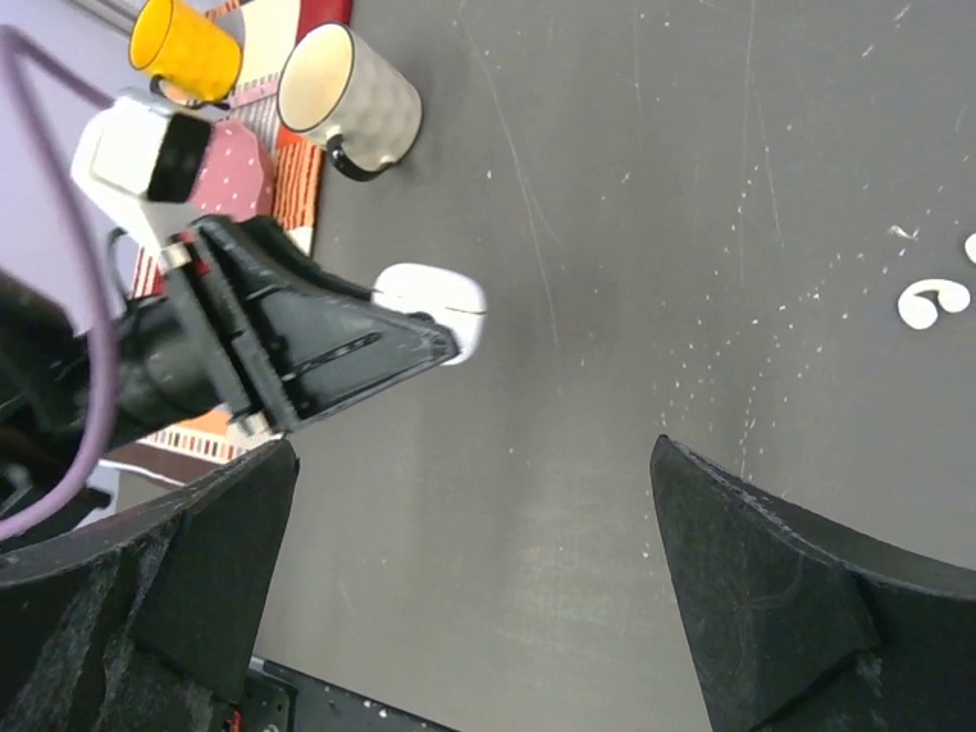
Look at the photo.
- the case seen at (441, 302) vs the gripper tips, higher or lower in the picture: higher
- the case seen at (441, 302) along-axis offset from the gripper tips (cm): 12.3
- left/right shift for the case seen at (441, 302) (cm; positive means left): +1.7
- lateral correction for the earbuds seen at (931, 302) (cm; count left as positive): -21.9
